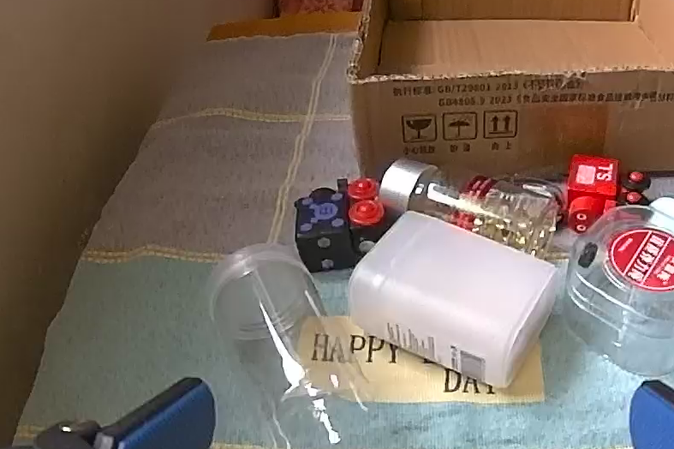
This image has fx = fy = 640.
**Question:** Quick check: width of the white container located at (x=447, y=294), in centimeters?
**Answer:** 8.7 centimeters

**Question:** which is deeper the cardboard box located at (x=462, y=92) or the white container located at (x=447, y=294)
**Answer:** the cardboard box

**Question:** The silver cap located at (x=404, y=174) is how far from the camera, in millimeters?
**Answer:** 347 millimeters

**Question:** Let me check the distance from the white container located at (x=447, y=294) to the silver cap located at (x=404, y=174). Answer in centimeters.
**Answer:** 9.2 centimeters

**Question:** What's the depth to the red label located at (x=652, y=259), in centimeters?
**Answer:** 29.3 centimeters

